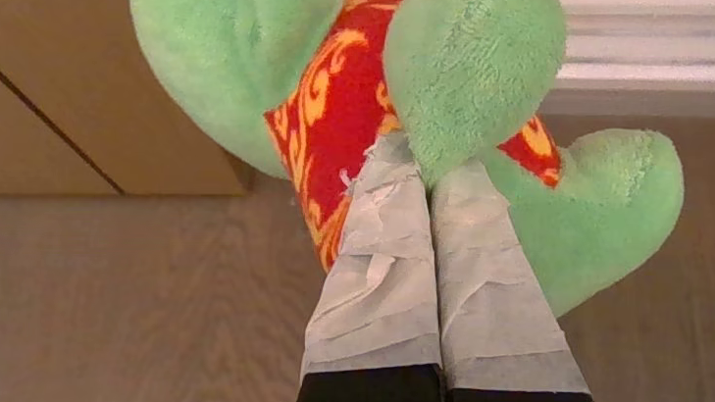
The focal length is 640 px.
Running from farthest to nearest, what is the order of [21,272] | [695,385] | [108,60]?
[21,272] → [695,385] → [108,60]

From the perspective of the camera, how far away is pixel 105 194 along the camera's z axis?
0.822m

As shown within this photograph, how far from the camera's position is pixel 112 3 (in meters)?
0.457

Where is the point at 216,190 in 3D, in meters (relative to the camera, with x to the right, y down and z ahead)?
(-0.175, -0.013, 0.789)

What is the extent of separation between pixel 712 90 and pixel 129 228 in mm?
750

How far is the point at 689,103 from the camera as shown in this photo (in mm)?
789

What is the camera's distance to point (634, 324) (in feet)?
2.351

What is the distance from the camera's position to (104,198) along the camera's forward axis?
33.07 inches

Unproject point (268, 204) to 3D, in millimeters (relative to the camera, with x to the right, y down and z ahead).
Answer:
(-115, 4, 818)

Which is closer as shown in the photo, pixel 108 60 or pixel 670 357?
pixel 108 60

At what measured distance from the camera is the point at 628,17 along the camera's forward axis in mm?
789

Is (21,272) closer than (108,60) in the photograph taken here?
No

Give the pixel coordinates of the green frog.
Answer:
(280, 7)

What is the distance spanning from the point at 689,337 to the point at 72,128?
27.48 inches

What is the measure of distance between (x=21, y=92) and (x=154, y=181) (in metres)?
0.209

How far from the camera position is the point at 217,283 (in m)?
0.781

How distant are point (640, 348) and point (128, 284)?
0.607 meters

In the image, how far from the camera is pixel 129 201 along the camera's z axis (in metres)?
0.837
